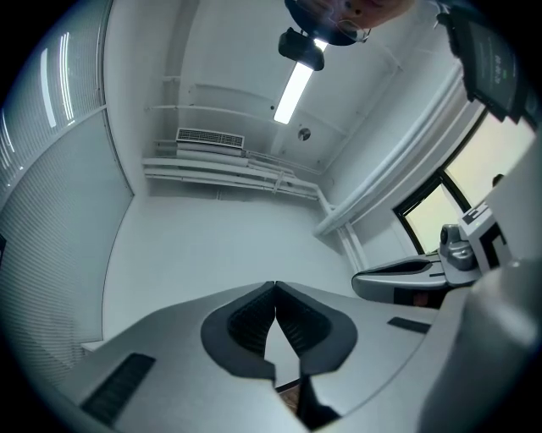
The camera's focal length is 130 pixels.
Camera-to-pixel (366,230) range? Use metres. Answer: 1.75
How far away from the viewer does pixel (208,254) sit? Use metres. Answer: 1.37
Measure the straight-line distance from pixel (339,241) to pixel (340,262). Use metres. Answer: 0.40
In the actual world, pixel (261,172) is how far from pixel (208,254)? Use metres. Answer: 1.30
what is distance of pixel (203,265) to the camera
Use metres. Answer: 1.28
